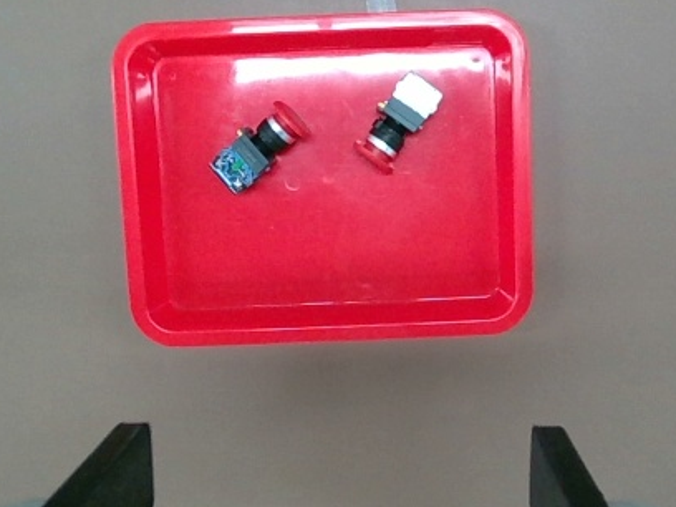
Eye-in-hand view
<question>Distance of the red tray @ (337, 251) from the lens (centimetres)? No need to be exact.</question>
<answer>55 centimetres</answer>
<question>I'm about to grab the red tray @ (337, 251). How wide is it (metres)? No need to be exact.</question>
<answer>0.33 metres</answer>
